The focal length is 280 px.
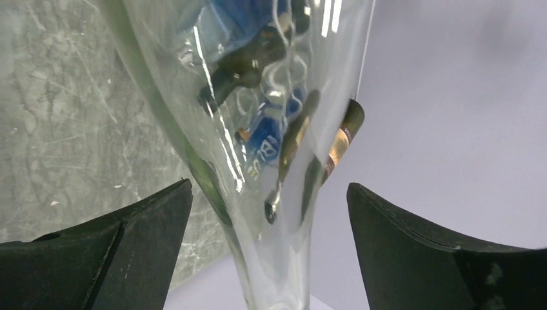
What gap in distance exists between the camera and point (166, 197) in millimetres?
118

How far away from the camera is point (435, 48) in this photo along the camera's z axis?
1.796 ft

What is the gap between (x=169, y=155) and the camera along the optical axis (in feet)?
1.289

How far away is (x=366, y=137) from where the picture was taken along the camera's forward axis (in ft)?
2.043

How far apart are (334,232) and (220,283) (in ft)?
0.973

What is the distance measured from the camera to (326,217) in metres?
0.682

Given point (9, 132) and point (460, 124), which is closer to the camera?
point (9, 132)

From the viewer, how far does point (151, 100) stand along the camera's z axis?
329 mm

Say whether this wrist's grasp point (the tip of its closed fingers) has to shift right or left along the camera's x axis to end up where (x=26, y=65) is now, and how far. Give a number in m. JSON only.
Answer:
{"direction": "left", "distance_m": 0.193}

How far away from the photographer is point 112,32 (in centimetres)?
26.3

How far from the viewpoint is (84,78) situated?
0.847 ft

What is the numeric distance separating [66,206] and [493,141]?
2.215 feet

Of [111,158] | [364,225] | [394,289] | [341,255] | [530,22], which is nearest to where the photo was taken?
[394,289]

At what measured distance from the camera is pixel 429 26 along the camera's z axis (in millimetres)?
547

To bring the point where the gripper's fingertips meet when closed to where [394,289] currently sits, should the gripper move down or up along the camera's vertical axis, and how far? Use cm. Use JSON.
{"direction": "down", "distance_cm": 2.5}

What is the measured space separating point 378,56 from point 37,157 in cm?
58.9

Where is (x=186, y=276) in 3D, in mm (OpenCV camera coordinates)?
(-187, 249, 567)

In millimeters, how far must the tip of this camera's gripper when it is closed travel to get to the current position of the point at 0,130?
231

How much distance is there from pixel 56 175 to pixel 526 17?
73.3cm

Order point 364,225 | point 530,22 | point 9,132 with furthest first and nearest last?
point 530,22 > point 9,132 > point 364,225

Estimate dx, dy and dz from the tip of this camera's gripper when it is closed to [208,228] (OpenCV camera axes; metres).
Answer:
(-0.137, 0.133, 0.420)

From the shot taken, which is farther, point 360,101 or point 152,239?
point 360,101

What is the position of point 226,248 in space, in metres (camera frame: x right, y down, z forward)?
(-0.128, 0.230, 0.679)

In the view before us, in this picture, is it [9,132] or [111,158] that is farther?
[111,158]

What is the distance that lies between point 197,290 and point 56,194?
1.416ft

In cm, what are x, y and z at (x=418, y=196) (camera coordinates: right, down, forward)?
(29.5, 8.9, 58.9)

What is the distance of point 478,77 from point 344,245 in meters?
0.448
